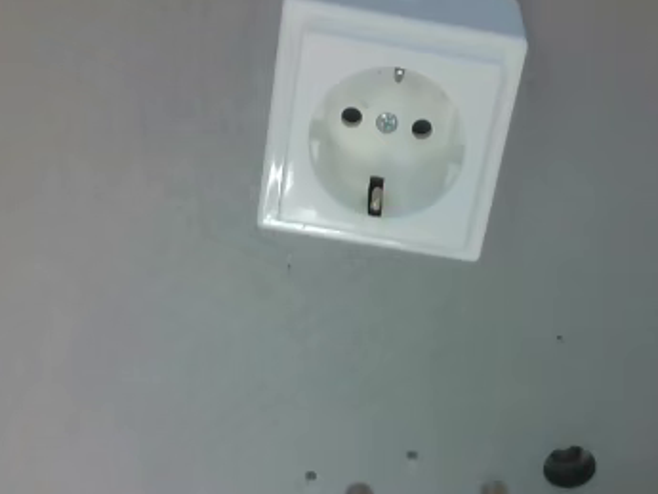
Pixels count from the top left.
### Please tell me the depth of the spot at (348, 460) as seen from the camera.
40 centimetres

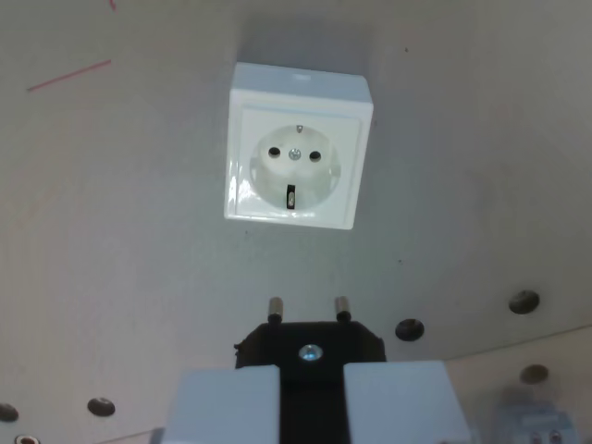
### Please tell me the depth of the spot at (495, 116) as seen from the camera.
29 centimetres

